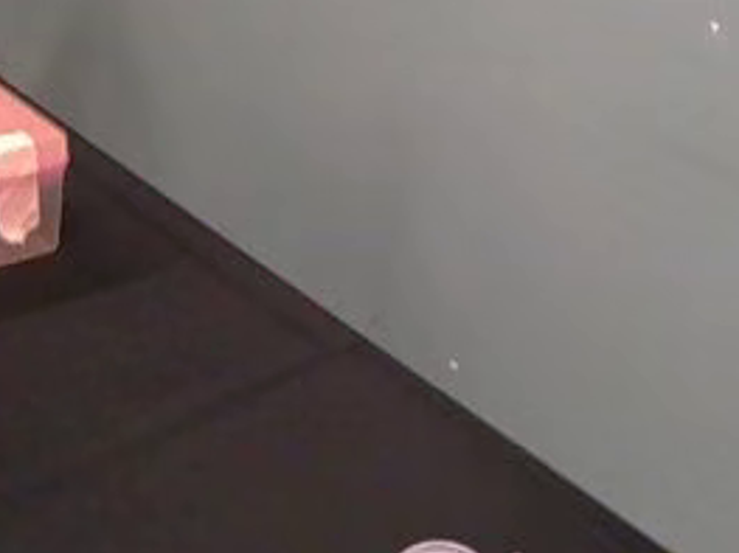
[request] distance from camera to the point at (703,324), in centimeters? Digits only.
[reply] 75.8
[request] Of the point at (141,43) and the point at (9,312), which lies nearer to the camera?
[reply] point at (9,312)
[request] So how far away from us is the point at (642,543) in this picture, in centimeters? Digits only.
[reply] 38.4
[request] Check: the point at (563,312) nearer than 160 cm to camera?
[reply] yes
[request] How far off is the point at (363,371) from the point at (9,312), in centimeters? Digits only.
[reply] 13.9
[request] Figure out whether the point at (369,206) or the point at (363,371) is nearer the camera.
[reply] point at (363,371)
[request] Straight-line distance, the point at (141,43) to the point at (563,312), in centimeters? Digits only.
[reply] 52.6
